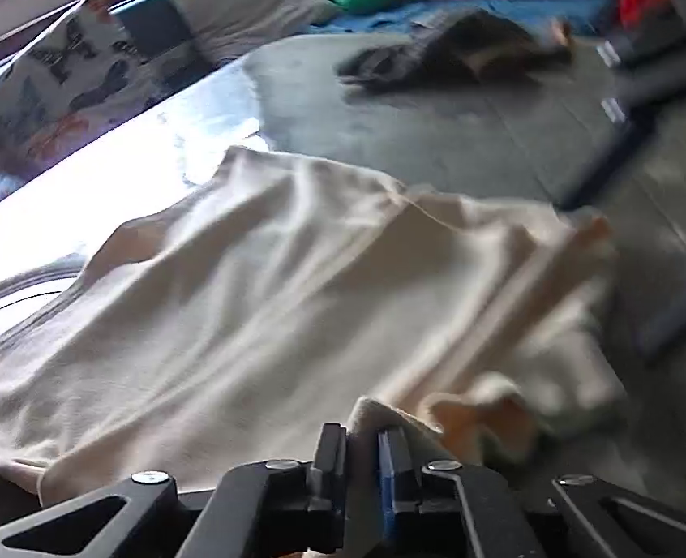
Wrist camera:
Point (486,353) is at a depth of 21 cm.
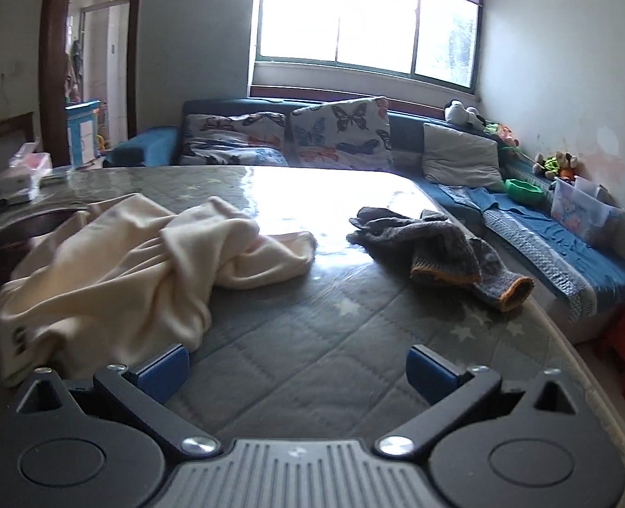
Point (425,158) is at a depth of 210 cm.
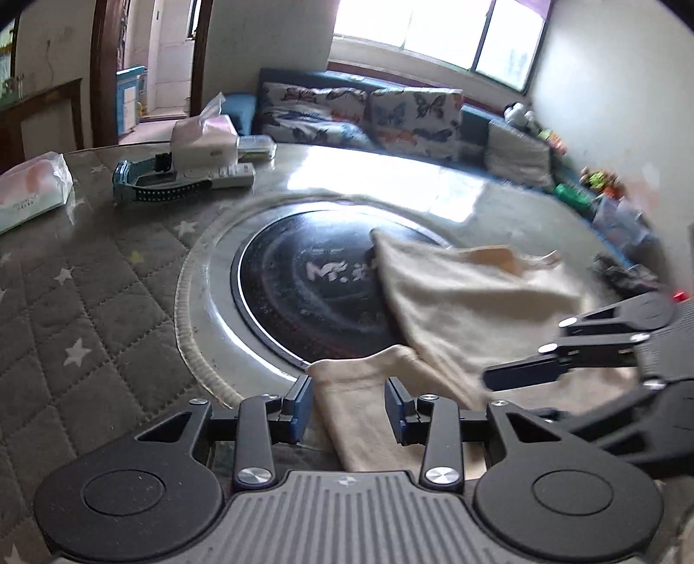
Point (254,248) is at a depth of 29 cm.
